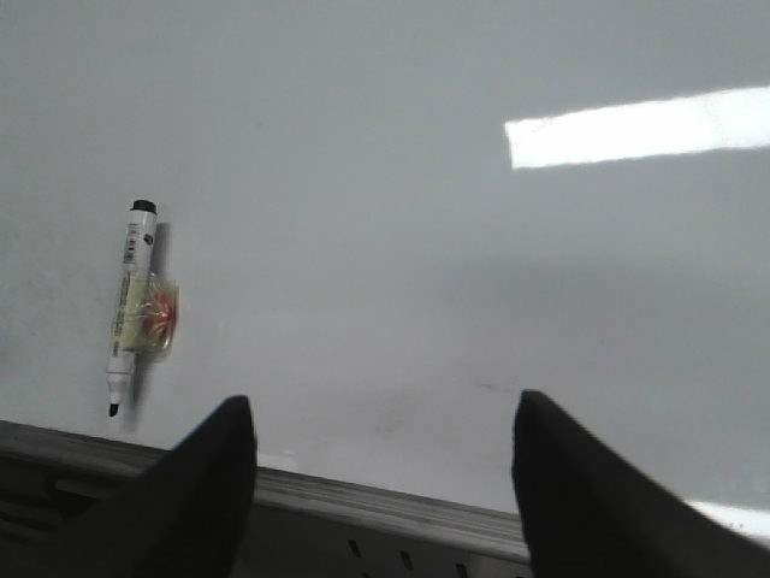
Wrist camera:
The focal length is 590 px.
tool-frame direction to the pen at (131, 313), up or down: Down.
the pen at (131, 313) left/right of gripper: Left.
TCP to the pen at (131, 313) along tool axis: 232 millimeters.
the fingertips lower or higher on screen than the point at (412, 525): Higher.
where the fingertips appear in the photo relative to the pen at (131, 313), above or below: Below.
